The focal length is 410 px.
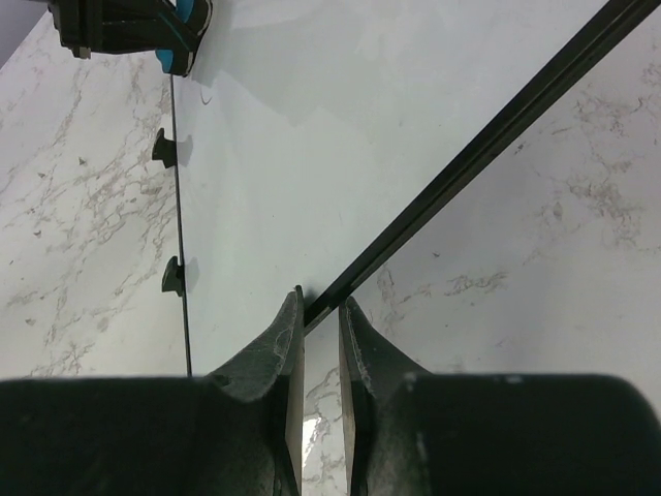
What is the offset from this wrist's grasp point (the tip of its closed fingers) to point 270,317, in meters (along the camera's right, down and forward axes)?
(-0.024, 0.010, 0.033)

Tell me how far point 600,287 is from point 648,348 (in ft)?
0.126

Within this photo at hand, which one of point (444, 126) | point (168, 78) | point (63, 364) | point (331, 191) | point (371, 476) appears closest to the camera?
point (371, 476)

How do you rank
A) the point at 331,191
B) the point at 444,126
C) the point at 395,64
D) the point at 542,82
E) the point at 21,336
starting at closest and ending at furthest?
the point at 542,82 < the point at 444,126 < the point at 395,64 < the point at 331,191 < the point at 21,336

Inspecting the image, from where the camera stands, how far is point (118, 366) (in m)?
0.328

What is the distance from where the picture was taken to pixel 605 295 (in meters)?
0.231

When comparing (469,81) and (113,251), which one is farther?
(113,251)

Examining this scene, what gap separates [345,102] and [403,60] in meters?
0.030

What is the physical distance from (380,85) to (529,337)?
7.01 inches

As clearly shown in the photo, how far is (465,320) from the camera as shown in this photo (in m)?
0.251

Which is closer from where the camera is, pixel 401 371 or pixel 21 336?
pixel 401 371

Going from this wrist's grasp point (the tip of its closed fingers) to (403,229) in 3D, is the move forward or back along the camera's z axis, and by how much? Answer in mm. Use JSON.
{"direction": "back", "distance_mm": 34}

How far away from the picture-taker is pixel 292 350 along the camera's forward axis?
0.307ft

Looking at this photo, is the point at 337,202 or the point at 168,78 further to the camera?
the point at 168,78

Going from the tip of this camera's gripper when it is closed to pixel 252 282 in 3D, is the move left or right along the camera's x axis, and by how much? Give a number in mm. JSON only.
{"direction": "left", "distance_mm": 37}

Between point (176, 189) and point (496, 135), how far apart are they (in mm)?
340

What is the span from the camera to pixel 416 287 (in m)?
0.270

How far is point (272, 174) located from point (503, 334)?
16.5 centimetres

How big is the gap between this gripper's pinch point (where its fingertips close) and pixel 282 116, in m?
0.099

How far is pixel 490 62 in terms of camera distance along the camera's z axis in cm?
9.7

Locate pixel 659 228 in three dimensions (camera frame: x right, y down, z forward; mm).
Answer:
(195, -12, 235)

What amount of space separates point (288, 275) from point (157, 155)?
275mm

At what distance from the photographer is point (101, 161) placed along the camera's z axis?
45.0 centimetres

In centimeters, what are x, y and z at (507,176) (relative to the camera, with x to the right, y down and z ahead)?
(12.5, -5.1, 28.0)

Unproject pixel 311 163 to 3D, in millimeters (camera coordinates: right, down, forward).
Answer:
(-7, -35, 167)

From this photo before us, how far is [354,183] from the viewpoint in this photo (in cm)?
13.9

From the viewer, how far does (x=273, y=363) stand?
0.279ft
